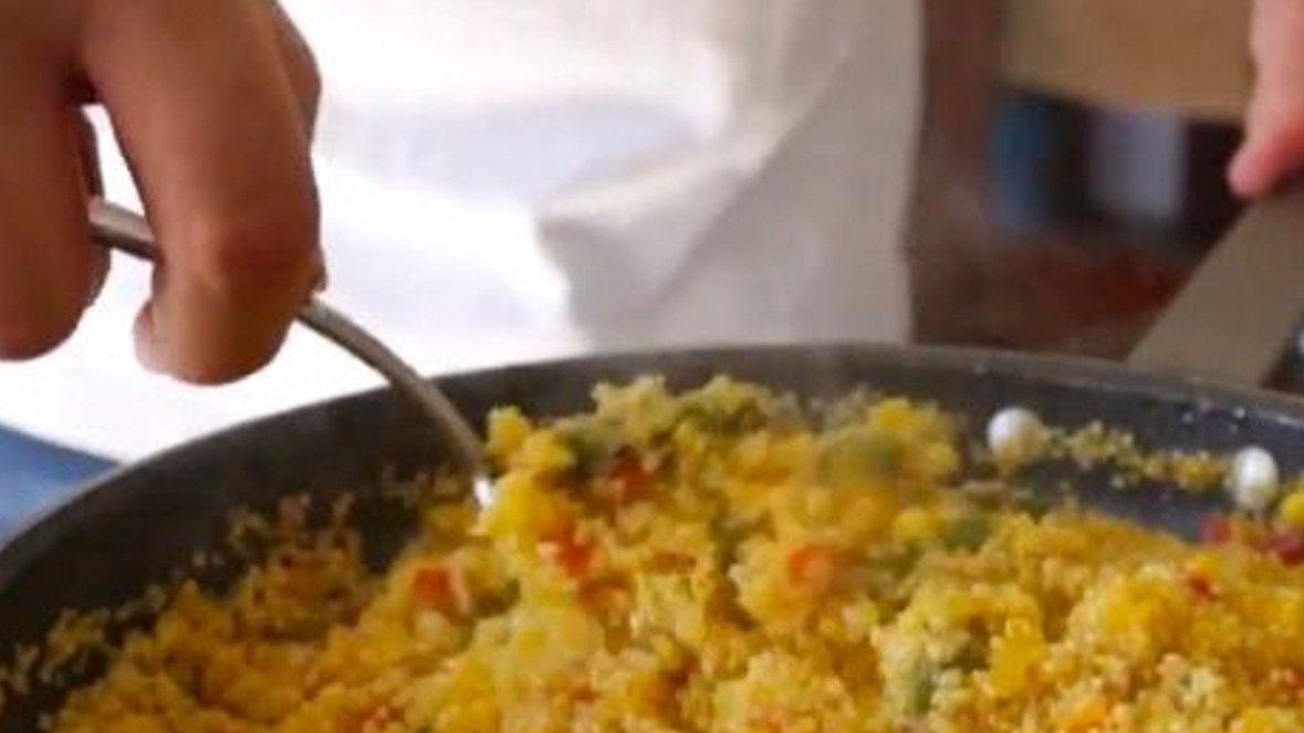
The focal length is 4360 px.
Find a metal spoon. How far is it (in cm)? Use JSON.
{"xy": [334, 330], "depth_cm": 79.2}
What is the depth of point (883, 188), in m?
1.086
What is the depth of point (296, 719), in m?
0.782
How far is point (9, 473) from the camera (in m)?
0.970
